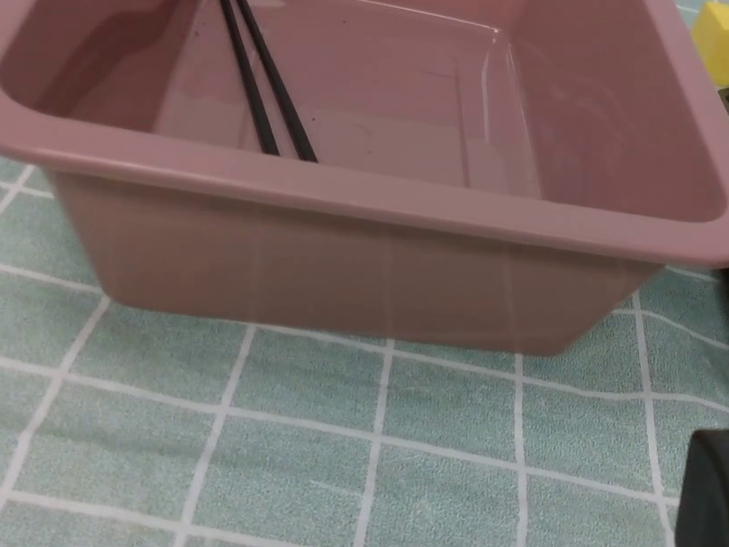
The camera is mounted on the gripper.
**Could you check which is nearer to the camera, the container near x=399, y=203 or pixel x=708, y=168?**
The container near x=399, y=203

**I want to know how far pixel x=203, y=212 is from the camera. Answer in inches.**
8.5 in

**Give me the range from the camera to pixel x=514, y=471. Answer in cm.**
24.6 cm

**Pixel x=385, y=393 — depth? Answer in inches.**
10.3 in

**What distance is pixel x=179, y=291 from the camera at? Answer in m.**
0.256 m

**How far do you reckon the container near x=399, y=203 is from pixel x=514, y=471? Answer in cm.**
10.0 cm

